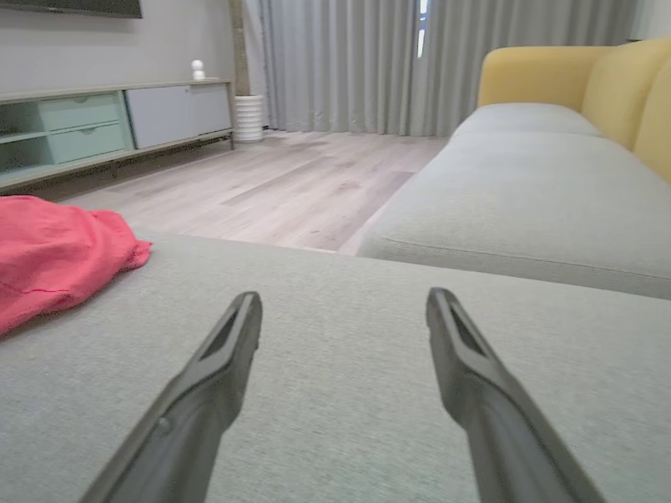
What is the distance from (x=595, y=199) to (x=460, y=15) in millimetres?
3144

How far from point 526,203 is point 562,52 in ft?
7.438

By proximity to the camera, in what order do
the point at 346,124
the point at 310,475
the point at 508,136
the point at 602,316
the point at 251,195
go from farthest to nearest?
the point at 346,124 → the point at 251,195 → the point at 508,136 → the point at 602,316 → the point at 310,475

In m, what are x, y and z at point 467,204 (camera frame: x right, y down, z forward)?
(0.219, -0.077, 0.683)

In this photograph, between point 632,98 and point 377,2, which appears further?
point 377,2

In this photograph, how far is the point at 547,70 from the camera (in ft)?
7.897

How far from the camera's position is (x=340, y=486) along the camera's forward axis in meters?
0.201

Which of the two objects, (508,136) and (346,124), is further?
(346,124)

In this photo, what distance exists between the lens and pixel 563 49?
242.0cm

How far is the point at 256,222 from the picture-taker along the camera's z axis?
1.703 m

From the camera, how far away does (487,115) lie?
196.8cm

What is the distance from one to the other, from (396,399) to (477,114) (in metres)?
2.180

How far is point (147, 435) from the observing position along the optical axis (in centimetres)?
6.6

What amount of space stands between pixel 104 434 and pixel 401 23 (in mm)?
3795

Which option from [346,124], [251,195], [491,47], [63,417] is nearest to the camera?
[63,417]

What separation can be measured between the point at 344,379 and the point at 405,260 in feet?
1.226

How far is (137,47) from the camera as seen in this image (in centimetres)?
266.3

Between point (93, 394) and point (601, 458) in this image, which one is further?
point (93, 394)

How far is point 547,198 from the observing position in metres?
0.687

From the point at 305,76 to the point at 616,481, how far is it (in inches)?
159.95

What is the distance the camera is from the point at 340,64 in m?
3.709

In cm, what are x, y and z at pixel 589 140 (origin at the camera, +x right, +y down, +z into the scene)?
(75.8, -33.1, 122.5)

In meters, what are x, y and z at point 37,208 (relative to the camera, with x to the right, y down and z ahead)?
(-0.310, -0.045, 0.426)
